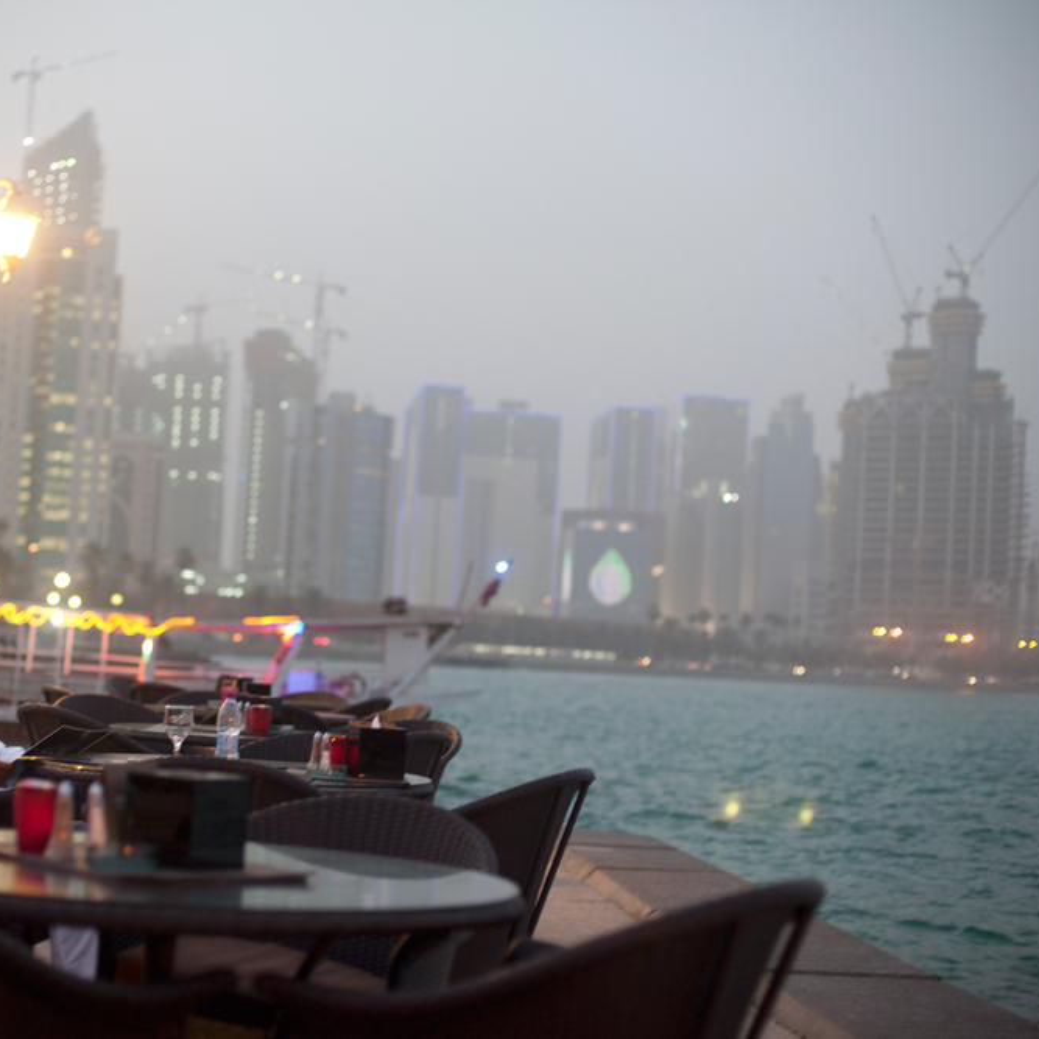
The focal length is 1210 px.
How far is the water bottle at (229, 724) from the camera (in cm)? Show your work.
Edge pixels: (233, 689), (227, 758)
True size ≈ 24.6 cm
Apparent size = √((233 - 227)² + (758 - 689)²) = 69 px
Depth = focal length × true size / apparent size = 1210 × 24.6 / 69 = 431.4 cm
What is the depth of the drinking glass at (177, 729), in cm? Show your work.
Edge pixels: (179, 705), (177, 754)
True size ≈ 16.7 cm
Apparent size = √((179 - 177)² + (754 - 705)²) = 49 px
Depth = focal length × true size / apparent size = 1210 × 16.7 / 49 = 412.4 cm
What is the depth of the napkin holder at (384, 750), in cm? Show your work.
Edge pixels: (381, 727), (381, 779)
True size ≈ 16.1 cm
Apparent size = 779 - 727 = 52 px
Depth = focal length × true size / apparent size = 1210 × 16.1 / 52 = 374.6 cm
